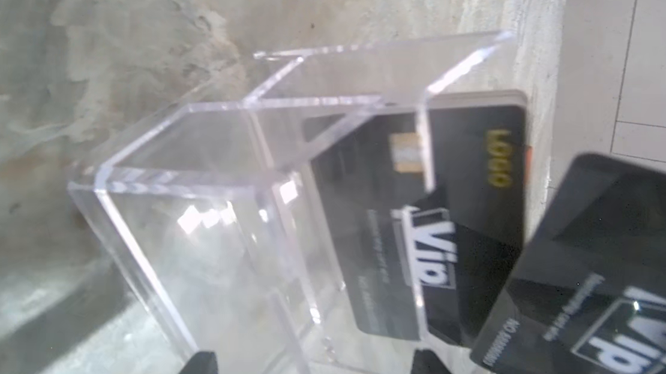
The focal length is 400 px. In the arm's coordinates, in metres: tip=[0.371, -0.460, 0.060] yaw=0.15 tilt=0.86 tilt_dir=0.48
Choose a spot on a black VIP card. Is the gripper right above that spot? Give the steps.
Black VIP card: at (464, 223)
Spot straight below the gripper: (211, 299)
Gap right in the picture ≈ 0.038 m
Gap up in the picture ≈ 0.027 m
Picture right, in the arm's axes = (cos(yaw), sin(yaw)) = (cos(0.15), sin(0.15)) = (0.989, 0.149)
Picture up, in the arm's axes = (-sin(yaw), cos(yaw)) = (-0.149, 0.989)
Move = gap right × picture right + gap up × picture up = 0.038 × (0.989, 0.149) + 0.027 × (-0.149, 0.989) = (0.034, 0.032) m
Target = tip + move = (0.371, -0.460) + (0.034, 0.032) = (0.405, -0.428) m
Distance to move = √(0.034² + 0.032²) = 0.047 m
Lined up (within 0.02 m)? 0.047 ≥ 0.02, so no
